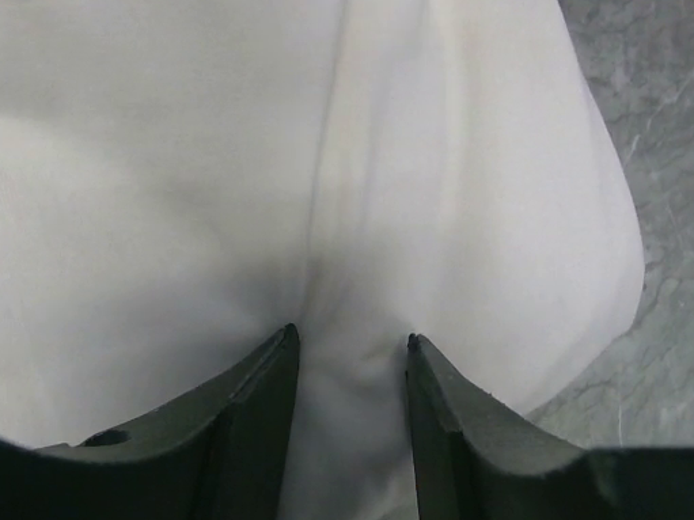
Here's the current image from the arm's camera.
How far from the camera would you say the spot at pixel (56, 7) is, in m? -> 0.137 m.
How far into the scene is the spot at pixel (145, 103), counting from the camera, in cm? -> 14.5 cm.
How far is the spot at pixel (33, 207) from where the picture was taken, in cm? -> 13.2 cm.
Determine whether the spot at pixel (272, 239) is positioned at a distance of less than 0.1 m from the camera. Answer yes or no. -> No.
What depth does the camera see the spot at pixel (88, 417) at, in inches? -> 5.2 in.
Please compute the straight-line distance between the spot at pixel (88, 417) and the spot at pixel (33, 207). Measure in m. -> 0.053 m.
